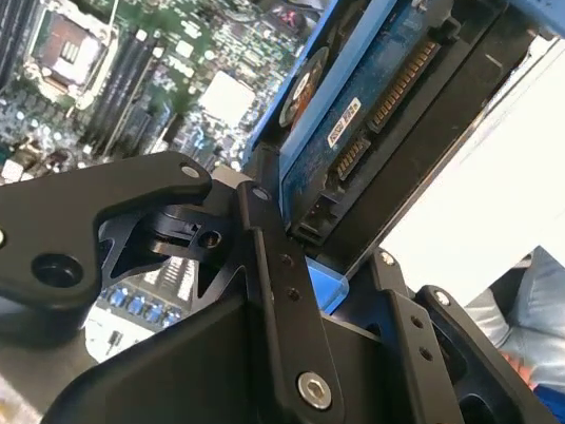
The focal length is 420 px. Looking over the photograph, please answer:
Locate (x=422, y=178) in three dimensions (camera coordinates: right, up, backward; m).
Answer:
(0.034, 0.008, -0.099)

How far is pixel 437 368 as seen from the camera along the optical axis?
0.081 meters

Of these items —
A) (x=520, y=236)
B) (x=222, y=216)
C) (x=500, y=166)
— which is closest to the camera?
(x=222, y=216)

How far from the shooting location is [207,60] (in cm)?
42.5

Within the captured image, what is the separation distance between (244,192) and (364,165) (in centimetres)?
3.2

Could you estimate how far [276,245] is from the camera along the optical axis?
0.093m

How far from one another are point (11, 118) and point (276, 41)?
0.307 meters

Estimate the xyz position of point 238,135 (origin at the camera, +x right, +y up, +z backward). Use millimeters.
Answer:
(-49, 85, -465)

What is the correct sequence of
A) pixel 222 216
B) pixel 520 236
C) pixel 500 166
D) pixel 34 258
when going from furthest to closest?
pixel 520 236
pixel 500 166
pixel 222 216
pixel 34 258

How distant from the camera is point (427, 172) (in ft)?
0.323

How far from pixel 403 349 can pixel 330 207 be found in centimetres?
3.9

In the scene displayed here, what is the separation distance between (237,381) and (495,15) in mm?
86

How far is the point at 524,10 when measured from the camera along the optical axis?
3.16 inches

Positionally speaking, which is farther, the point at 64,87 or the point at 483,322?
the point at 483,322

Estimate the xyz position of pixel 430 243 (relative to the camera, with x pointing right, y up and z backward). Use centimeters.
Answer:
(20.2, -4.2, -56.2)

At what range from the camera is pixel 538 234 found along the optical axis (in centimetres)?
55.5

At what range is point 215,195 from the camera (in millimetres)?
109

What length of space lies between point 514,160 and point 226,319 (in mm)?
518

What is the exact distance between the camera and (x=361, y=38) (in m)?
0.123

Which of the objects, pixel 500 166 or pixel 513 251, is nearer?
pixel 500 166

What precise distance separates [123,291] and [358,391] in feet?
1.331

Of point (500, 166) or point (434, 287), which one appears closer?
point (434, 287)

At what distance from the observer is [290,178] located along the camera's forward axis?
0.426ft
